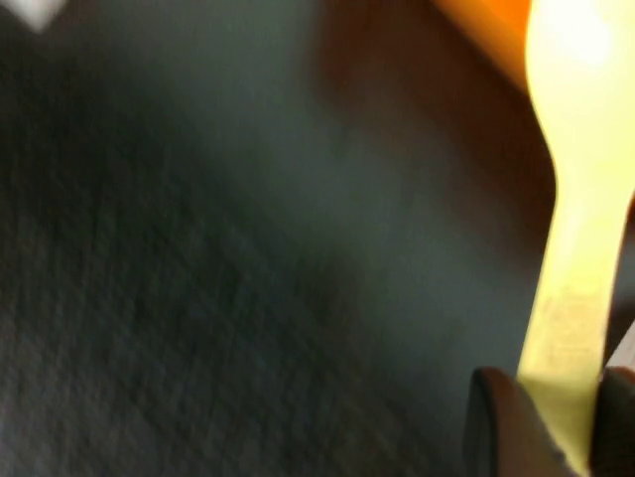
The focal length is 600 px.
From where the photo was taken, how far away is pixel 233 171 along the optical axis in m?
0.23

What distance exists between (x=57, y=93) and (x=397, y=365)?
0.542 feet

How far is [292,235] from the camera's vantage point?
0.23 m

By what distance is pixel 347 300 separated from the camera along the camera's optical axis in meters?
0.23

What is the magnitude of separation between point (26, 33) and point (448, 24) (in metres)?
0.17

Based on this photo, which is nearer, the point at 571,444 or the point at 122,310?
the point at 571,444

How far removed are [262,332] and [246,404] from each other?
27 millimetres

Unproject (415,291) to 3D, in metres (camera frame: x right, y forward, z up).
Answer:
(0.039, 0.236, -0.016)

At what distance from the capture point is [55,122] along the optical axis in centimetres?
22.8

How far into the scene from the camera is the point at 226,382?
222 millimetres

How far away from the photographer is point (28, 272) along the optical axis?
22.0cm

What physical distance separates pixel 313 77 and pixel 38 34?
106mm

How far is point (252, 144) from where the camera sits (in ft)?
0.78

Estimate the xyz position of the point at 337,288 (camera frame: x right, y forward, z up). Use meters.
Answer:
(0.009, 0.233, -0.014)

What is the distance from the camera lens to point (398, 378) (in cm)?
23.1

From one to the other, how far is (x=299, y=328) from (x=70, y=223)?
0.09 meters

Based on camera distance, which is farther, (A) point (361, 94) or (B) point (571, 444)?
(A) point (361, 94)

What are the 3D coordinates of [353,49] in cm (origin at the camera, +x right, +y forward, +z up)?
(1.6, 24.7, 8.3)

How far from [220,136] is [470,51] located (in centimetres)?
11.0

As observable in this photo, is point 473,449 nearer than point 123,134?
Yes

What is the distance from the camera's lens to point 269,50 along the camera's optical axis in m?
0.24
